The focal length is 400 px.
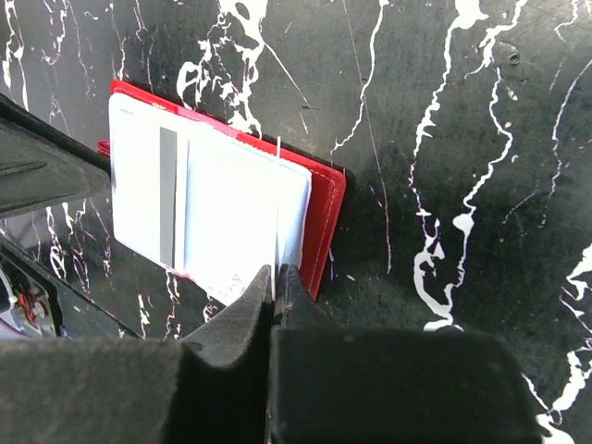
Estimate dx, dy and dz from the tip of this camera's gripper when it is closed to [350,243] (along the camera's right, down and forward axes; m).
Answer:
(0.031, -0.010, 0.027)

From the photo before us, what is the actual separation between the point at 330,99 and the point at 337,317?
3.98 inches

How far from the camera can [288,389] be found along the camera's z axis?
0.031 meters

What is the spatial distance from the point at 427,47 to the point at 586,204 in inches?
2.78

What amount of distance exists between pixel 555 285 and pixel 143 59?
219 mm

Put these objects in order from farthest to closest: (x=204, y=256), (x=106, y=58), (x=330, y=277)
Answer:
(x=106, y=58) → (x=204, y=256) → (x=330, y=277)

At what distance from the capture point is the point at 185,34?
0.195 metres

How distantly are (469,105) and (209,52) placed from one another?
0.122 metres

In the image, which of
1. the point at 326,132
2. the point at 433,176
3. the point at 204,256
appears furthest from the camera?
the point at 204,256

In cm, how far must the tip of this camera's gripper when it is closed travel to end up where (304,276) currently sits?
4.6

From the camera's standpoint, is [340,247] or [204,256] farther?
[204,256]

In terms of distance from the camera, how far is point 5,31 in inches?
11.83

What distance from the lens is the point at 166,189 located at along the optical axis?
0.215 metres

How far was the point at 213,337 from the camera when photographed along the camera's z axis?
0.079 m

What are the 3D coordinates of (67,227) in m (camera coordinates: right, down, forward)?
(-0.195, 0.004, 0.341)

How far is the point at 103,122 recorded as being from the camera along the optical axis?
0.260 metres

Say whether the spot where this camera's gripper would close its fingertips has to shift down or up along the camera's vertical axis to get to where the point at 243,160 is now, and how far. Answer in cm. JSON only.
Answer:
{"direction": "up", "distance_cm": 4.7}

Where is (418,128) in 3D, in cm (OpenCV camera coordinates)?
(4.4, -3.4, 14.4)

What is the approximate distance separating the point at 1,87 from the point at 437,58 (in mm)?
360

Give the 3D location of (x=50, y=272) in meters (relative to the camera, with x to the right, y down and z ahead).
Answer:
(-0.252, 0.052, 0.410)

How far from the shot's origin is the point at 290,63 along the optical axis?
0.545 ft

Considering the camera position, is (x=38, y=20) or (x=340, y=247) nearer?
(x=340, y=247)

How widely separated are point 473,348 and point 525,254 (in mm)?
121

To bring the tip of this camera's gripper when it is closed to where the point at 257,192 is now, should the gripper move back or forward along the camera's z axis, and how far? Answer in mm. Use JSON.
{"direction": "forward", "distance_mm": 34}

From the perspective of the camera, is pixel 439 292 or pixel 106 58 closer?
pixel 439 292

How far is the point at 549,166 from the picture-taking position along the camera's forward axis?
0.123 m

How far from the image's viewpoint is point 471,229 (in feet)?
0.470
